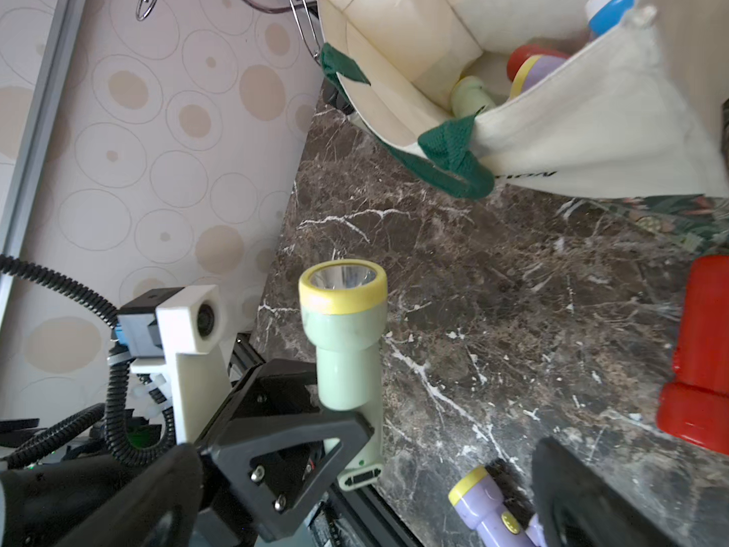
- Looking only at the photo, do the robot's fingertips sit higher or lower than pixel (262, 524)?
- In the photo, the robot's fingertips appear higher than pixel (262, 524).
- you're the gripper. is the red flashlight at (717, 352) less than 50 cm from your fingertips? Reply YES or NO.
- YES
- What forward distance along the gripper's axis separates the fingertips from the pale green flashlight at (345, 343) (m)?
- Approx. 0.072 m.
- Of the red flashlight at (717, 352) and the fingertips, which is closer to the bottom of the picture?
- The fingertips are closer to the bottom edge than the red flashlight at (717, 352).
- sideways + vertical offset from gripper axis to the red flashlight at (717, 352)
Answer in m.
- You'd move 0.231 m right and 0.060 m down.
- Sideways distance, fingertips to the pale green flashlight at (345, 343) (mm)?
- Something like 11 mm left.
